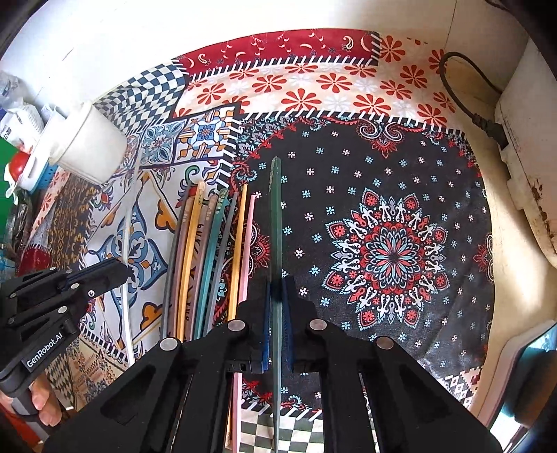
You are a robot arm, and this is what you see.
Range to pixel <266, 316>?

The depth of pixel <266, 316> is 8.8 cm.

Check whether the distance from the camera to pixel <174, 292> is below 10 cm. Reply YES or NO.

NO

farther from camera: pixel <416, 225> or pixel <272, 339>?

Of pixel <416, 225> and pixel <272, 339>, the more distant from the viewpoint is pixel <416, 225>.

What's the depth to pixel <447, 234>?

The distance from the camera to pixel <447, 234> is 13.2 cm.

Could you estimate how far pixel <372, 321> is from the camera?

Relative to the camera, pixel <372, 321> sits at a depth of 12.9 cm.

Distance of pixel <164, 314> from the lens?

The distance from the camera to pixel <164, 314> is 15.9 cm.

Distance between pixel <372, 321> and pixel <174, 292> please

Taking depth into account, pixel <372, 321> and pixel <174, 292> are 15.5 cm apart.

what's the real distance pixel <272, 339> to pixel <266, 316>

The direct distance between pixel <272, 339> and pixel <266, 316> works out to 4.3 cm.

